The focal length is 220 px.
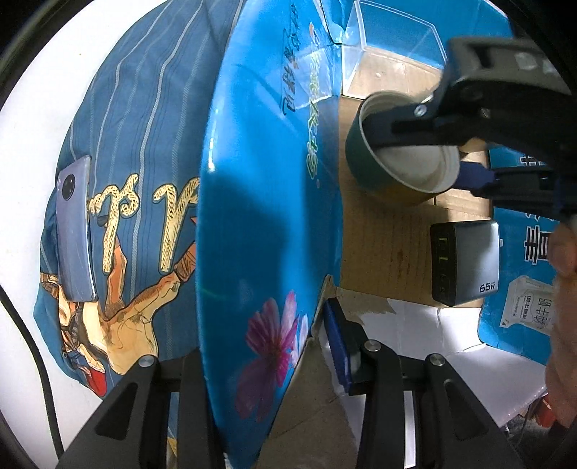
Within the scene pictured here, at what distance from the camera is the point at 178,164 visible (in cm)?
14.2

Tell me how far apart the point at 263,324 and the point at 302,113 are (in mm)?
80

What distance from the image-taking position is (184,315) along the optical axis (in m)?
0.143

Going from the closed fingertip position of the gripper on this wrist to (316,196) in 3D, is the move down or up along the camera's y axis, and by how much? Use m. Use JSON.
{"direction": "up", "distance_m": 0.056}

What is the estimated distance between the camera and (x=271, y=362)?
0.225ft

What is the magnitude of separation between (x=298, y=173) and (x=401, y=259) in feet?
0.351

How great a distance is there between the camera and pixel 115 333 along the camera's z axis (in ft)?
0.443

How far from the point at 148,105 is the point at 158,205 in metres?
0.098

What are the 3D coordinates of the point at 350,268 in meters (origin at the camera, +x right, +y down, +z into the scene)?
(0.041, 0.017, 0.145)

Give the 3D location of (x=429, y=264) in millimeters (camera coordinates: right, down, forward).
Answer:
(106, 16, 143)

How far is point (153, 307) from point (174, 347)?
35mm

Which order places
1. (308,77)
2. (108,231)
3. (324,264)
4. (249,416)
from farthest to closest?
(108,231)
(324,264)
(308,77)
(249,416)

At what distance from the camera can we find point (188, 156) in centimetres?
14.2

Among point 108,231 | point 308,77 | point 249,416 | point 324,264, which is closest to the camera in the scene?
point 249,416

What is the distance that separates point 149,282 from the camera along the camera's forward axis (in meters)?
0.140

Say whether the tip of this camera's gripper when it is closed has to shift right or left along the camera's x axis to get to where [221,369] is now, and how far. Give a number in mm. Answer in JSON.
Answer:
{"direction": "left", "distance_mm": 17}

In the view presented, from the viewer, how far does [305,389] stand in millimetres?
85

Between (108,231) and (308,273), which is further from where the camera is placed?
(108,231)

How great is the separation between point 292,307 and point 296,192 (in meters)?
0.043

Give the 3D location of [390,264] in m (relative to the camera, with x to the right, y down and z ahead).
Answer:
(0.071, 0.015, 0.144)

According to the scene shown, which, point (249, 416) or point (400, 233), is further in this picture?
point (400, 233)

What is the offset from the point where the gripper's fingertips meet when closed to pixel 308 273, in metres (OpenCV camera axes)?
(0.008, -0.021, -0.034)

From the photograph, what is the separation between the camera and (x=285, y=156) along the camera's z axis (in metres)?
0.070

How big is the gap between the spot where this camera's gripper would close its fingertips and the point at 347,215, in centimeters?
6.8

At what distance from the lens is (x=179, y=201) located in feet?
0.469

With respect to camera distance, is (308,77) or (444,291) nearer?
(308,77)

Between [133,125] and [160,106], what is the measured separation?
30 mm
